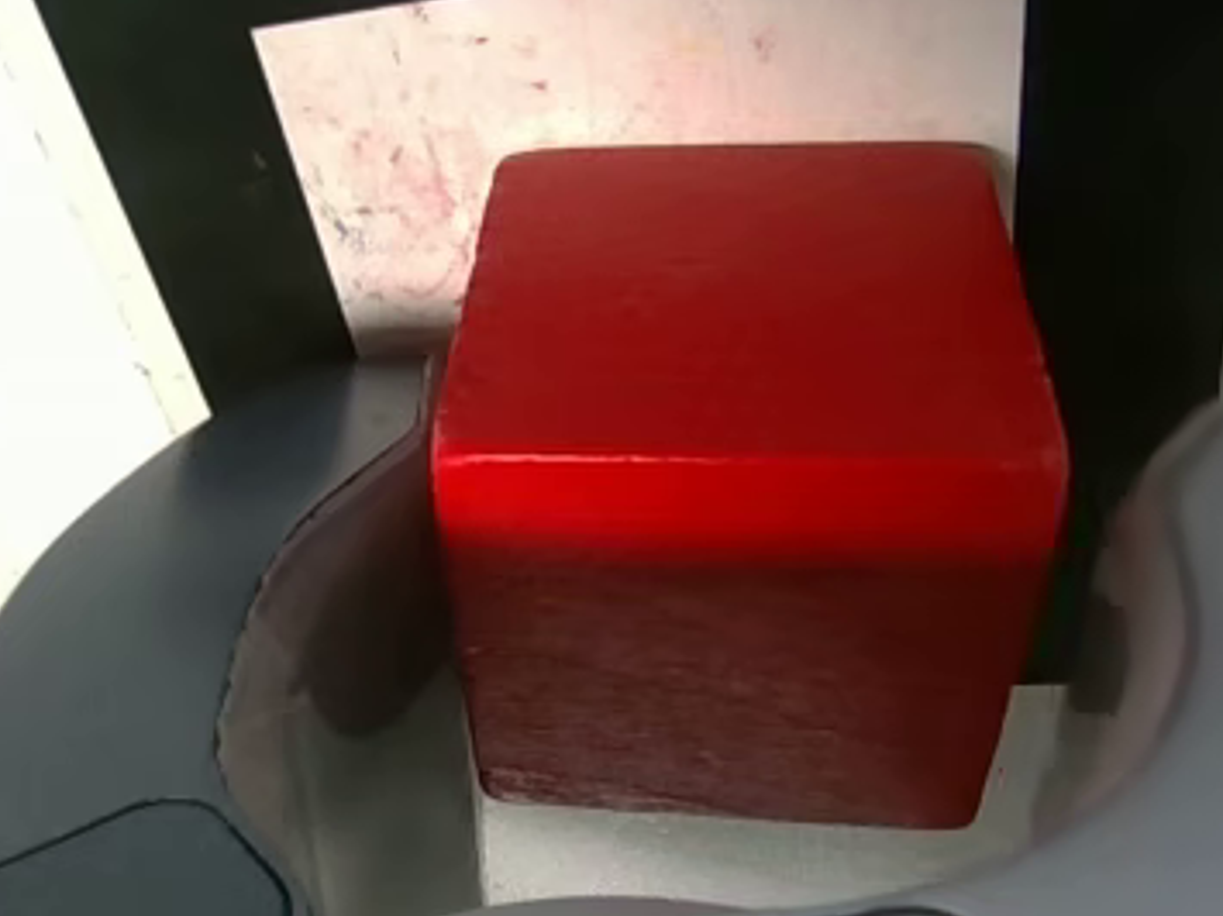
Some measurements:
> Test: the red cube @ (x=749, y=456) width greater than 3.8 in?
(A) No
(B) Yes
A
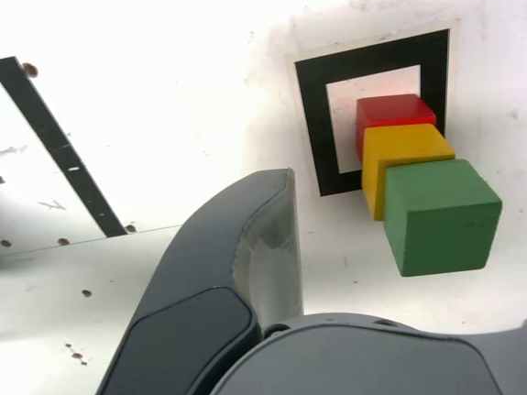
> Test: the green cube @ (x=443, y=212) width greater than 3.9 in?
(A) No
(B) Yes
A
